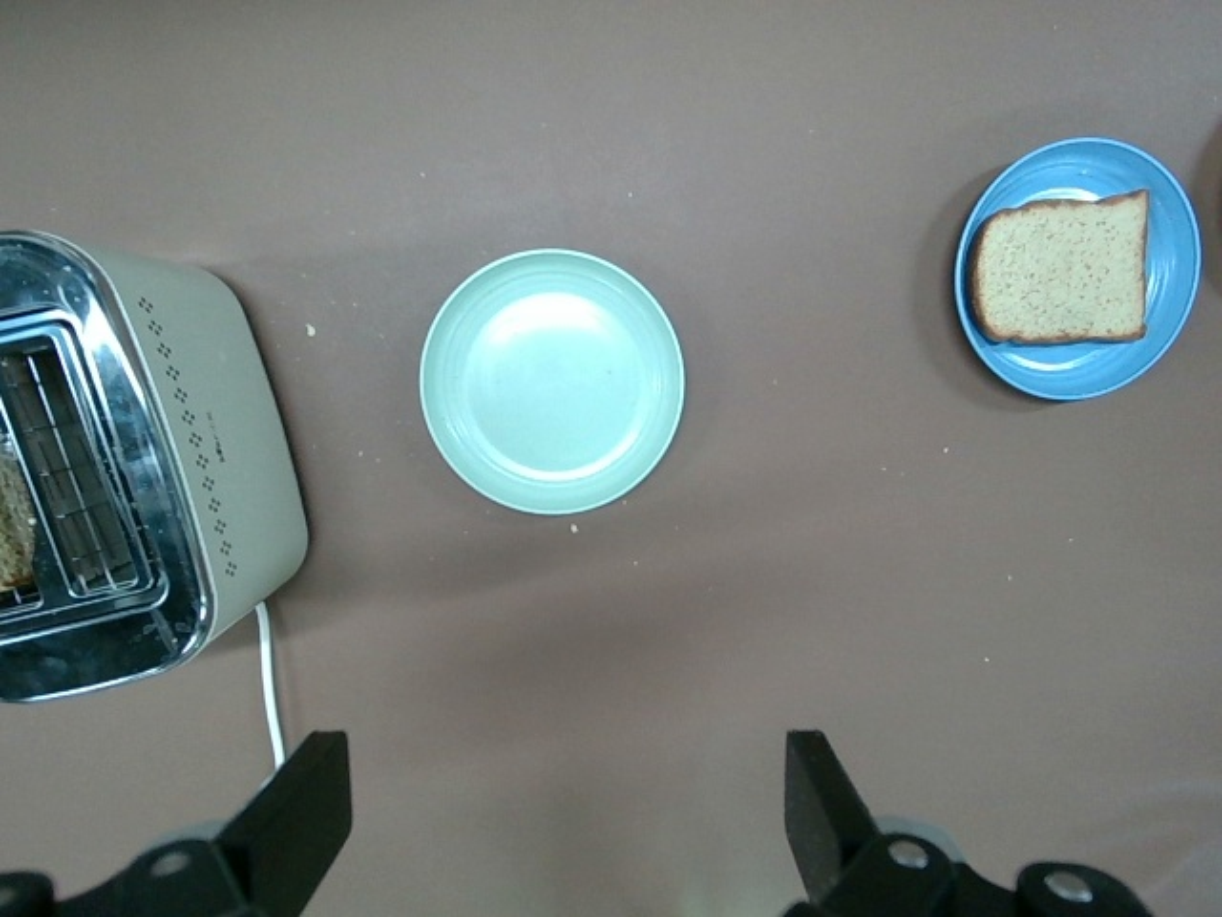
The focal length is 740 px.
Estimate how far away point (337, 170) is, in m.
0.545
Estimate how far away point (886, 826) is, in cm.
66.4
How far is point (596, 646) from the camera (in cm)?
61.8
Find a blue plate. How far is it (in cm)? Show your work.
Location: (1089, 167)
Edges: (1077, 140), (1077, 398)
Size in pixels = 398 − 140 = 258 px
Actual size ≈ 20.1 cm
Depth = focal length × actual size / size in pixels = 740 × 20.1 / 258 = 57.7 cm
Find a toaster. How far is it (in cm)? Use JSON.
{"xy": [142, 430], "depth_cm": 39.3}
